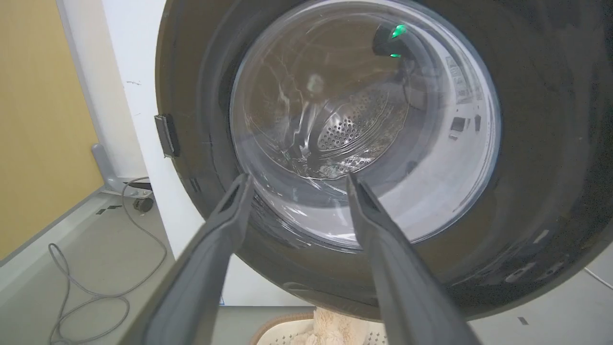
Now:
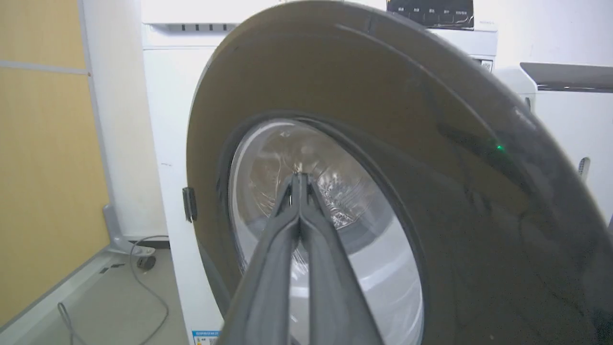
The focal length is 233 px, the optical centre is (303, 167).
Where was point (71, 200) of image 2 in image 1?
[53, 137]
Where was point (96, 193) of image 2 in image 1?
[82, 131]
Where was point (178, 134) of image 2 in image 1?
[144, 40]
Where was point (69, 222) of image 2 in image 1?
[55, 161]
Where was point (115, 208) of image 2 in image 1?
[105, 147]
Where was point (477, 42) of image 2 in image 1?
out of view
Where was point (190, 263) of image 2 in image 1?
[176, 207]
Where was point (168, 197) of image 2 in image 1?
[141, 127]
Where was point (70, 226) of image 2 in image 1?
[56, 165]
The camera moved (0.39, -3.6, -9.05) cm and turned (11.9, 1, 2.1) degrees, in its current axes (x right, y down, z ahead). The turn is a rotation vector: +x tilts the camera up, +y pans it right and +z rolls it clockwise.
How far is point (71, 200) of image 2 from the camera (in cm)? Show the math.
In image 1: (53, 137)
Lens distortion: too large to triangulate
Depth by eye ≈ 78.6 cm
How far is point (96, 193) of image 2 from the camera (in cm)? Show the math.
In image 1: (82, 131)
Lens distortion: too large to triangulate
Depth by eye ≈ 88.8 cm
